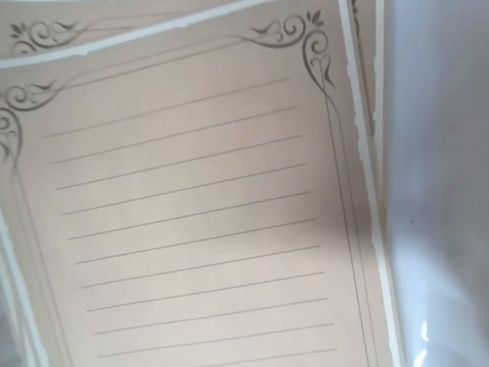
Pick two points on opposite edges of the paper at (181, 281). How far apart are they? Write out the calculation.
Physical size ≈ 17.5 cm
Endpoints: (32, 318), (380, 233)
Apparent size = √((380 − 32)² + (318 − 233)²) = 358 px
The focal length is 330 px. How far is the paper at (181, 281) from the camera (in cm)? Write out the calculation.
Distance = focal length × physical size ÷ apparent size = 330 × 17.5 ÷ 358 = 16.1 cm
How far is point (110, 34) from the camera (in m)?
0.150
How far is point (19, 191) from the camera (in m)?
0.159
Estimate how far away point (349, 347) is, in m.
0.160
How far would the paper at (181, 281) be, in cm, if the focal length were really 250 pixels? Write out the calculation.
Distance = focal length × physical size ÷ apparent size = 250 × 17.5 ÷ 358 = 12.2 cm
